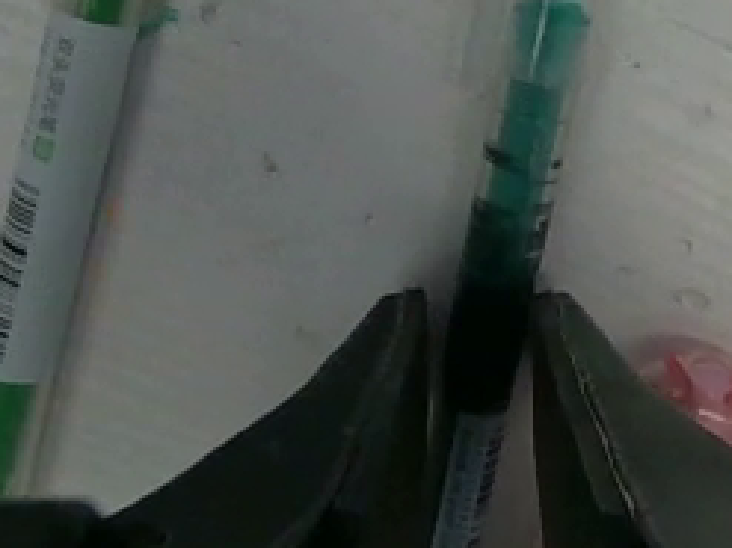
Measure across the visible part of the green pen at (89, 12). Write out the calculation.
Actual size ≈ 1.0 cm
Edge pixels: (55, 4), (142, 25)
Size in the image = √((142 - 55)² + (25 - 4)²) = 89 px
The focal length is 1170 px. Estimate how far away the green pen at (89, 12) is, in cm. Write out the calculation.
Distance from the camera = focal length × actual size / size in the image = 1170 × 1.0 / 89 = 13.1 cm
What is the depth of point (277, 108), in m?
0.14
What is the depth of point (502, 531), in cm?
16.0
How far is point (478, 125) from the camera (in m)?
0.14
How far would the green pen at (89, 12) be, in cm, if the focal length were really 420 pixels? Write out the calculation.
Distance from the camera = focal length × actual size / size in the image = 420 × 1.0 / 89 = 4.7 cm
